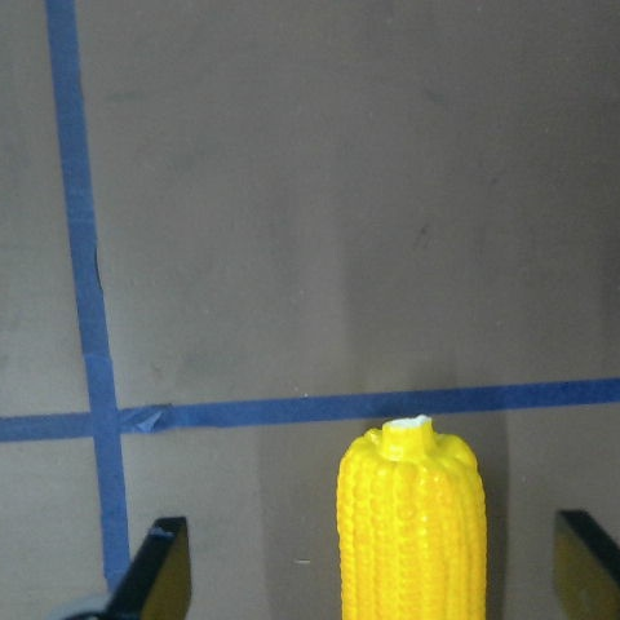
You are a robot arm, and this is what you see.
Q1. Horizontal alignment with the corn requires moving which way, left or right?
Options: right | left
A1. right

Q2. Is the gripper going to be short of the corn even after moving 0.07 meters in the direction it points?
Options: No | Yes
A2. No

